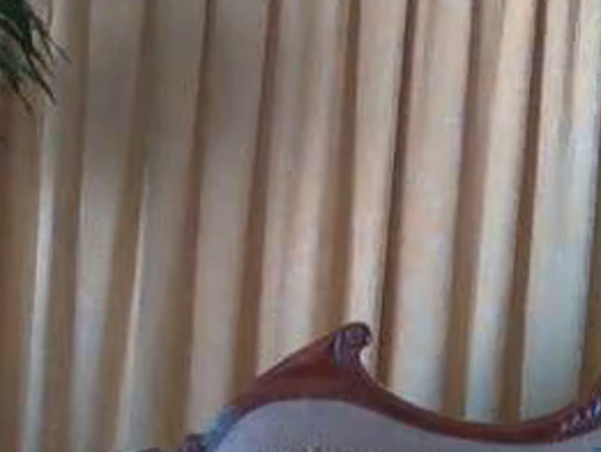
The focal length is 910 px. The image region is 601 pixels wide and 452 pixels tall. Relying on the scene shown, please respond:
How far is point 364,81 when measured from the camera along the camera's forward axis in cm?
241.1

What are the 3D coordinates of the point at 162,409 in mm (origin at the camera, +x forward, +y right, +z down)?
(2460, -373, 498)

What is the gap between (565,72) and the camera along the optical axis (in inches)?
93.23

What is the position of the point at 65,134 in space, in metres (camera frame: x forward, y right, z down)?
(2.462, -0.627, -0.242)

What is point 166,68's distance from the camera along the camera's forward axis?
8.036 feet

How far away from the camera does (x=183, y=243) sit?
2.455 metres

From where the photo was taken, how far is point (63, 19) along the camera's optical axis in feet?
8.062

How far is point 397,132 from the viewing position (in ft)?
7.896

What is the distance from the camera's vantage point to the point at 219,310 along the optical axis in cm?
244.9

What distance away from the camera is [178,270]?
2.457m

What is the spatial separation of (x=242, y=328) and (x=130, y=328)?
30.8 centimetres

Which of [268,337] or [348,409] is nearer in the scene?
[348,409]

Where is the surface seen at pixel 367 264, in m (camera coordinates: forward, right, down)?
(2.406, 0.179, 0.102)

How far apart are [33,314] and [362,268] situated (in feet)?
2.919

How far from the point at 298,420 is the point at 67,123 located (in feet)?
3.674

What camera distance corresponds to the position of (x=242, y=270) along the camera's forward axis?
8.025 ft

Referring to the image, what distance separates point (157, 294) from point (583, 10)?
135.6 centimetres

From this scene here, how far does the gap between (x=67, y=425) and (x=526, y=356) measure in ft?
4.082

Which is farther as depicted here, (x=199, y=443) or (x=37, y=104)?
(x=37, y=104)

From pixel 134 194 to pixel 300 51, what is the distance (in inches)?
23.02
